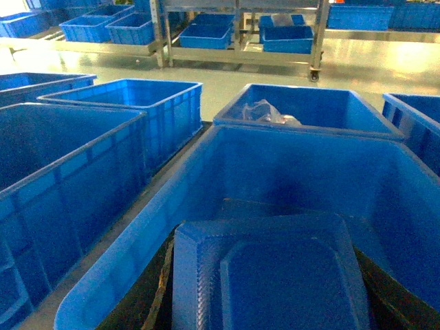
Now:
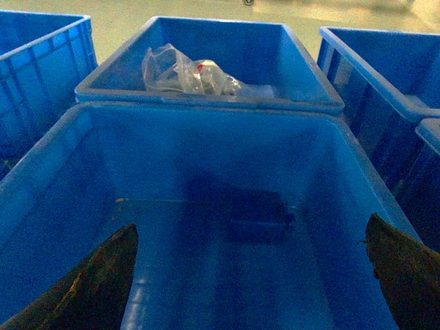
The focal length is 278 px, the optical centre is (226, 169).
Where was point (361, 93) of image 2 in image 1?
[421, 137]
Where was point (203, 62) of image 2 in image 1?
[284, 116]
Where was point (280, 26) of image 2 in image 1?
[348, 91]
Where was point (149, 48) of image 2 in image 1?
[246, 103]
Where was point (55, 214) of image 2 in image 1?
[205, 184]
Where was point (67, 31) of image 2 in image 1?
[190, 91]
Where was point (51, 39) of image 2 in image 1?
[182, 95]
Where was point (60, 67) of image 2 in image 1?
[183, 114]
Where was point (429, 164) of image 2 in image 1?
out of view
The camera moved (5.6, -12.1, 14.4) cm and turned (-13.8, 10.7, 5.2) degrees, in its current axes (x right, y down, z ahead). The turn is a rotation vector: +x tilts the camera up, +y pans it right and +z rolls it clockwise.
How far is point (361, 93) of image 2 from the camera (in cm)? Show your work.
Same point in image 1: (421, 137)
Lens distortion: small
With the camera's turn undone = (421, 137) rotated by (13.8, -10.7, -5.2) degrees = (355, 58)
Shift in y = 58 - 93 = -35 px
Pixels from centre = 58 - 169 = -111 px
Depth = (focal length * move down - pixels from centre * move ahead) / shift = (278 * (-12.1) - (-111) * 14.4) / (-35) = (-3363.8 - (-1598.4)) / (-35) = -1765.4 / (-35) = 50.4 cm
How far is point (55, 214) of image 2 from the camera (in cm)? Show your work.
Same point in image 1: (205, 184)
Lens distortion: small
With the camera's turn undone = (205, 184) rotated by (13.8, -10.7, -5.2) degrees = (149, 120)
Shift in x = 149 - 55 = 94 px
Pixels from centre = 149 - 226 = -77 px
Depth = (focal length * move right - pixels from centre * move ahead) / shift = (278 * 5.6 - (-77) * 14.4) / 94 = (1556.8 - (-1108.8)) / 94 = 2665.6 / 94 = 28.4 cm
